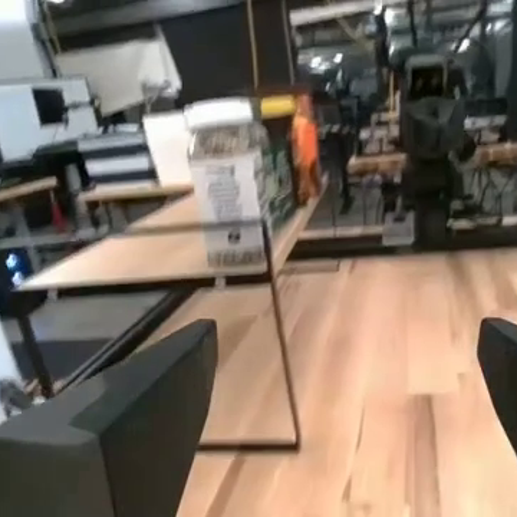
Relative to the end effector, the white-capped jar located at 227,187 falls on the left.
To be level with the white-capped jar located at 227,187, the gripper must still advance 20.6 centimetres.
